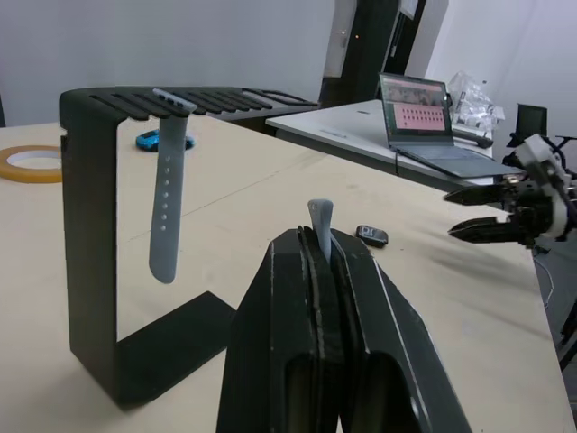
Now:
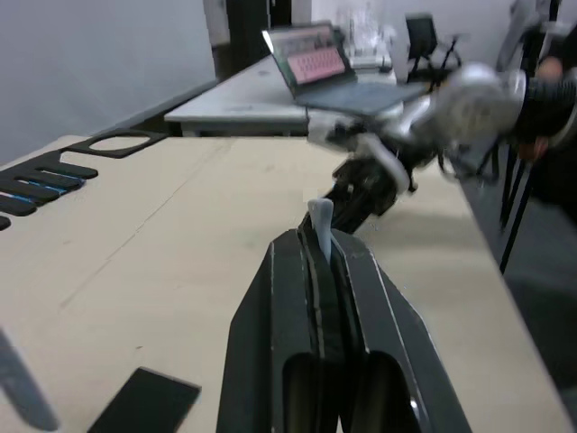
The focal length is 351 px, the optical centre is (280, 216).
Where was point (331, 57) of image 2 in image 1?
[434, 116]
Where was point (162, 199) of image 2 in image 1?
[251, 179]
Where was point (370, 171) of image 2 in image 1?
moved
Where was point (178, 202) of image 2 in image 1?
[263, 186]
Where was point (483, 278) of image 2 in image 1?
[540, 347]
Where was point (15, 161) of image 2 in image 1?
hidden
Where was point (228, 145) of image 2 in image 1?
[318, 158]
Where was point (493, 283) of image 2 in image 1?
[550, 355]
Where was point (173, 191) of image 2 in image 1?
[261, 177]
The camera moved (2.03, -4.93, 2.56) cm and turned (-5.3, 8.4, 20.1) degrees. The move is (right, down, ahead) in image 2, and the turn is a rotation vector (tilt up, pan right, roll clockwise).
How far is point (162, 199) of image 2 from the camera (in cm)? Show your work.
Match in image 1: (251, 179)
Lens distortion: small
Corrected for the turn = (251, 179) rotated by (5.3, -8.4, -20.1) degrees = (181, 167)
Disparity in y = 167 − 199 = -32 px
Pixels from centre = 167 − 216 = -49 px
Depth = (focal length × move down − pixels from centre × move ahead) ÷ disparity = (351 × (-4.93) − (-49) × 2.56) ÷ (-32) = (-1730.43 − (-125.44)) ÷ (-32) = -1604.99 ÷ (-32) = 50.2 cm
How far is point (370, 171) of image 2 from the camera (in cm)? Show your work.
Match in image 1: it moved, so can't triangulate
Depth ≈ 33.0 cm
